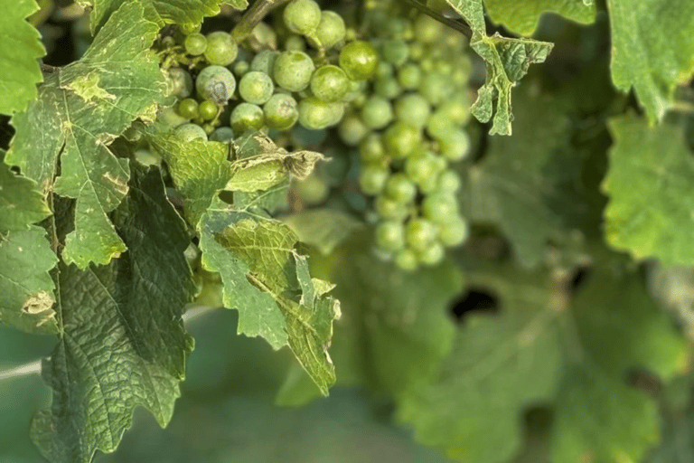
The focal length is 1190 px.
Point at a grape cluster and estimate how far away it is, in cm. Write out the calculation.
Position in the image: (412, 137)
Edge pixels: (412, 19), (414, 269)
Apparent span = sqrt((414 - 412)^2 + (269 - 19)^2) = 250 px
Physical span ≈ 9.9 cm
Depth = focal length * physical span / apparent span = 1190 * 9.9 / 250 = 47.1 cm
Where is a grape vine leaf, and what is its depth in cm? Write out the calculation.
Position in the image: (270, 287)
Edge pixels: (212, 203), (333, 381)
Apparent span = sqrt((333 - 212)^2 + (381 - 203)^2) = 215 px
Physical span ≈ 6.8 cm
Depth = focal length * physical span / apparent span = 1190 * 6.8 / 215 = 37.6 cm
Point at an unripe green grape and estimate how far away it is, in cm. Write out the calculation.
Position in the image: (319, 113)
Edge pixels: (299, 113), (343, 113)
Apparent span = 343 - 299 = 44 px
Physical span ≈ 1.5 cm
Depth = focal length * physical span / apparent span = 1190 * 1.5 / 44 = 40.6 cm
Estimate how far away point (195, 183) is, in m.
0.374
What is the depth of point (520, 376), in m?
0.612
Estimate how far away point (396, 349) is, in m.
0.566
